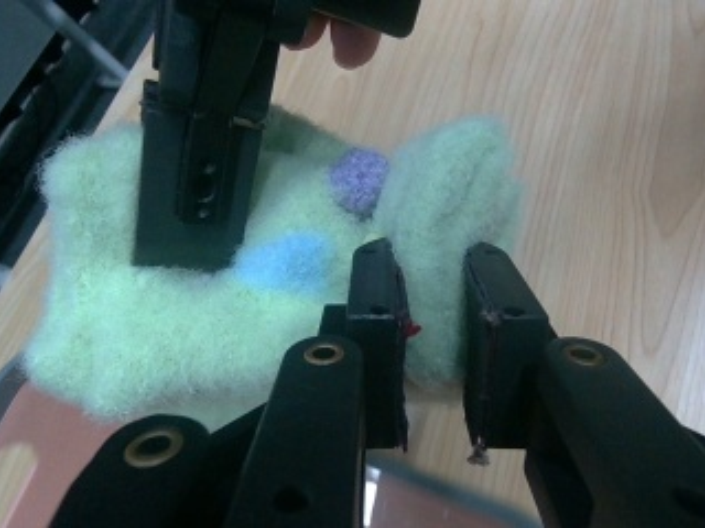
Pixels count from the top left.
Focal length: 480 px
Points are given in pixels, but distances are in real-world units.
Between the spot at pixel [239, 348] and the spot at pixel [699, 84], the distance is 11 inches.
Between the spot at pixel [236, 243] and the spot at pixel [62, 64], the distance is 88 inches.
Between the spot at pixel [598, 258] and the spot at pixel [395, 203], the distance is 7 inches.
The spot at pixel [395, 203] appears at a camera distance of 4 inches.
